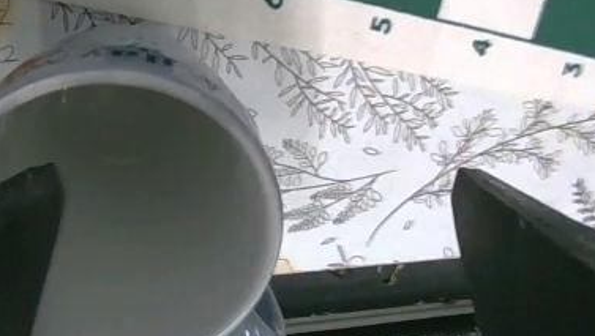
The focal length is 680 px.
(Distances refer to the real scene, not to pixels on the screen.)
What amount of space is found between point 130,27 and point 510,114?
136 millimetres

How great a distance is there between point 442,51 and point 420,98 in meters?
0.018

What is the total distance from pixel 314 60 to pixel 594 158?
11.6cm

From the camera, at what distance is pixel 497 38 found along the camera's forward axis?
0.757ft

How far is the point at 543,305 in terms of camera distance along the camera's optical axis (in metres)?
0.107

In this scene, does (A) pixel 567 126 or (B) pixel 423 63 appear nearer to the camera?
(B) pixel 423 63

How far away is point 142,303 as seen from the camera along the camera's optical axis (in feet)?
0.527

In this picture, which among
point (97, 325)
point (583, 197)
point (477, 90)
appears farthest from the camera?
point (583, 197)

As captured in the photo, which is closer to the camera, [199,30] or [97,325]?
[97,325]

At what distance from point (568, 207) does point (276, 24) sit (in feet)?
0.446

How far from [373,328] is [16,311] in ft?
0.557

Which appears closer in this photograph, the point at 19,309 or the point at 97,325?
the point at 19,309

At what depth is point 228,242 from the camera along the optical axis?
0.161 meters

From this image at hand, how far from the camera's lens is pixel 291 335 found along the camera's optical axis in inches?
10.21

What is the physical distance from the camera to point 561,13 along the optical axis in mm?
232

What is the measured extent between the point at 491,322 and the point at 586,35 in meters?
0.145

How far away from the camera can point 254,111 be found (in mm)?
223

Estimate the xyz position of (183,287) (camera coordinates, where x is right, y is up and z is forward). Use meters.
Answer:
(-0.027, -0.028, 0.162)

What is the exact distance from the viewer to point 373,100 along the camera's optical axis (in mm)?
231

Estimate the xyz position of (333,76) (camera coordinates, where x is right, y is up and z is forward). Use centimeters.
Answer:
(1.2, 3.1, 22.4)

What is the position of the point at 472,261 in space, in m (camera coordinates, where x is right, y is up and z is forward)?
(0.035, -0.019, 0.142)

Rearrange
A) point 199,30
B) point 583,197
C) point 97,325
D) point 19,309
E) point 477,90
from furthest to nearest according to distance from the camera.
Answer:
point 583,197, point 477,90, point 199,30, point 97,325, point 19,309

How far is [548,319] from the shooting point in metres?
0.105
